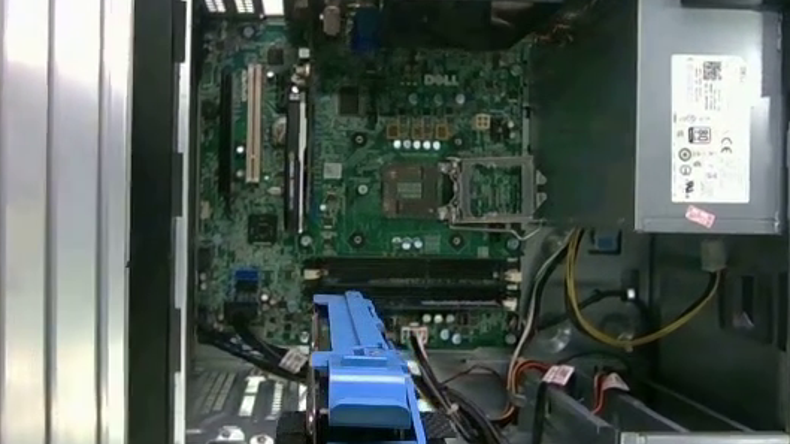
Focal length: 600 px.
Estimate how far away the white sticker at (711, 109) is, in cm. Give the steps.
True size: about 7.8 cm
Edges: (711, 56), (711, 202)
Size in the image = 202 - 56 = 146 px
Distance from the camera = focal length * true size / size in the image = 600 * 7.8 / 146 = 32.1 cm
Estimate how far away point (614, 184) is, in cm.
33.0
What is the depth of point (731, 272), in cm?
31.9
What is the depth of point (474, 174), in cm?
44.8
